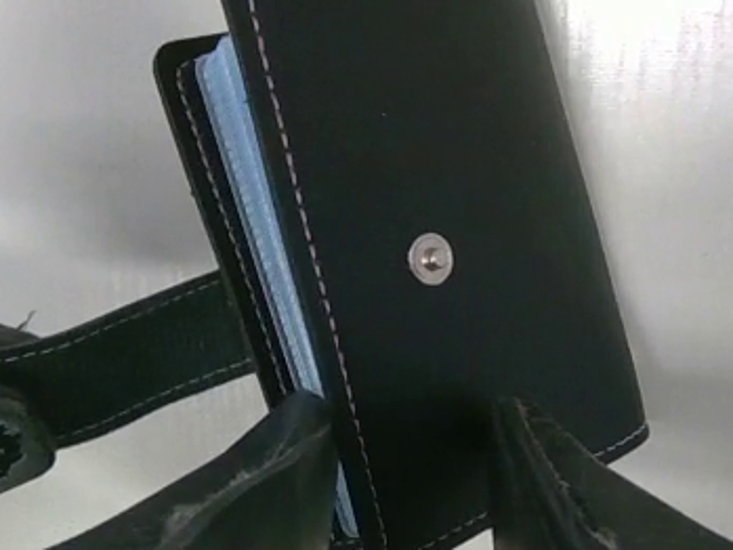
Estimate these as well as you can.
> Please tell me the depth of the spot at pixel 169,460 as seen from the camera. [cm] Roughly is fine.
24
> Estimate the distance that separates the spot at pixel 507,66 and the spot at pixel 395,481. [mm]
83
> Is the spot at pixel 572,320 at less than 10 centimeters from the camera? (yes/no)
no
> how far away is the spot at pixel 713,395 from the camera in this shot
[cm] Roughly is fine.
18
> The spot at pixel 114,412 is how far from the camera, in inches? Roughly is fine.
6
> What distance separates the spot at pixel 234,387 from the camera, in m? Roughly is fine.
0.23
